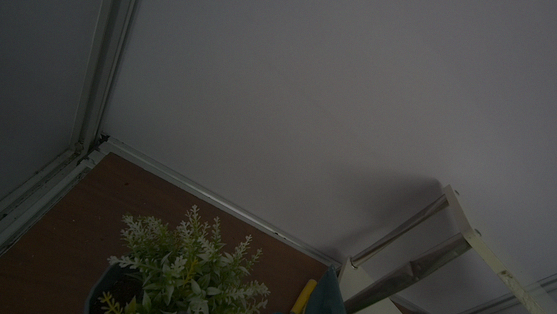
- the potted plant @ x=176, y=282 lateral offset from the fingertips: left 10 centimetres
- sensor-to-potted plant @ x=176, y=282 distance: 21 centimetres
